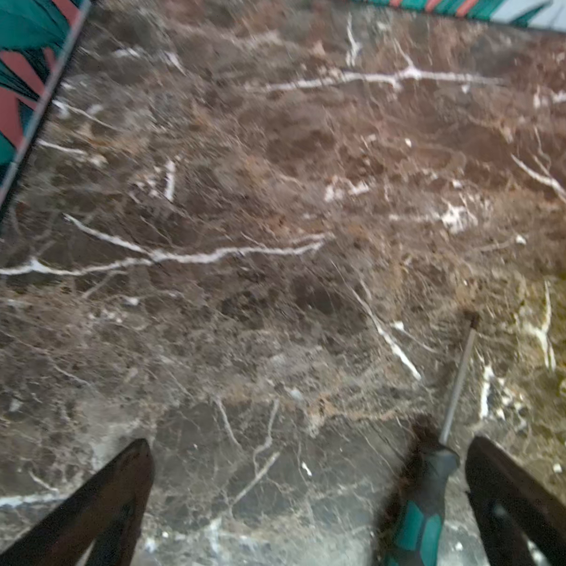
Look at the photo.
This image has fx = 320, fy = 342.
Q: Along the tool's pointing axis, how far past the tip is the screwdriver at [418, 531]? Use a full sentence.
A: Looking down the gripper's axis, the fingertips are behind the screwdriver at [418, 531] by 4.8 centimetres.
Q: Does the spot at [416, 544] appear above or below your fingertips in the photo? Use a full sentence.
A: The spot at [416, 544] appears below the fingertips in the photo.
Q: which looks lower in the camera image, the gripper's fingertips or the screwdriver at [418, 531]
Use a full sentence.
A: The screwdriver at [418, 531] is lower in the camera image.
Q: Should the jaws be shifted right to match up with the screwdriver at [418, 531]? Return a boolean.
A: True
